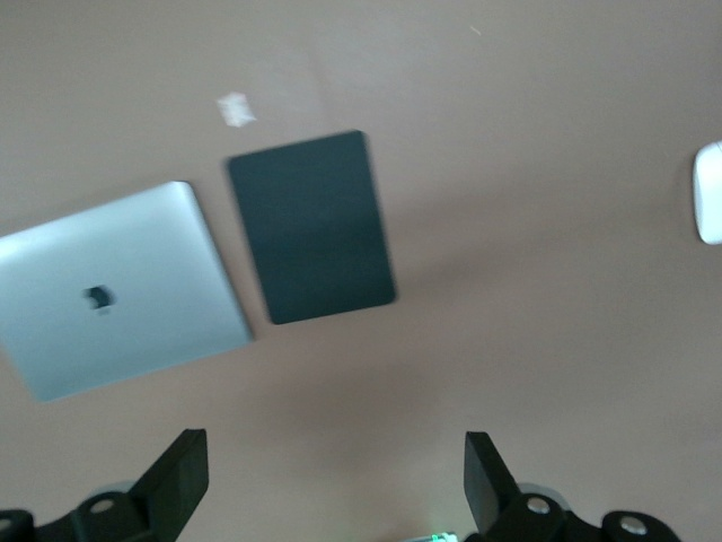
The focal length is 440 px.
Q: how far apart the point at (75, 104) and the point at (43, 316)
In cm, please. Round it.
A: The distance from the point at (75, 104) to the point at (43, 316) is 26 cm.
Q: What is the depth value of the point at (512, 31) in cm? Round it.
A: From the look of it, the point at (512, 31) is 45 cm from the camera.
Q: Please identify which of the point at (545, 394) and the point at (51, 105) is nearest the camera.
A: The nearer to the camera, of the point at (545, 394) and the point at (51, 105), is the point at (51, 105).
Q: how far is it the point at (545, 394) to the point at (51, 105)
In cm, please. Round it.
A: distance from the point at (545, 394) to the point at (51, 105) is roughly 69 cm
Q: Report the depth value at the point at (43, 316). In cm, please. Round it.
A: From the look of it, the point at (43, 316) is 54 cm from the camera.
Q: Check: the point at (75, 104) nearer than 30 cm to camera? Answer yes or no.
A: no
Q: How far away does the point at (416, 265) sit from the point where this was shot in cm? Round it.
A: The distance from the camera to the point at (416, 265) is 53 cm.
